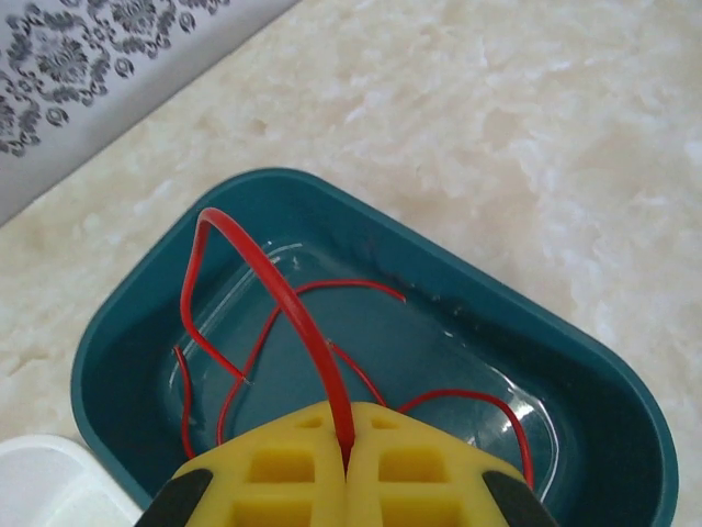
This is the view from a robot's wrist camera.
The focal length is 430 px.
How far from the camera would you say pixel (687, 340) is in inches? Just the number. 9.1
Estimate the camera's range to pixel (473, 118). [inches] Just the number. 12.0
Depth of pixel (359, 70) from the viewer in inches? Just the number. 13.3
Straight-line distance, pixel (359, 70) to pixel (378, 142) in inches? Just the number. 2.8
Which would the camera see as farther away: pixel (89, 408) or pixel (643, 504)? pixel (89, 408)
Let me know the depth of pixel (378, 142). [inches] Just the number. 12.2
Please estimate how far pixel (687, 340) lies from pixel (129, 46). [inches] Just the number. 15.9
What's the range from the camera to pixel (129, 46) in inches? Just the number. 12.2
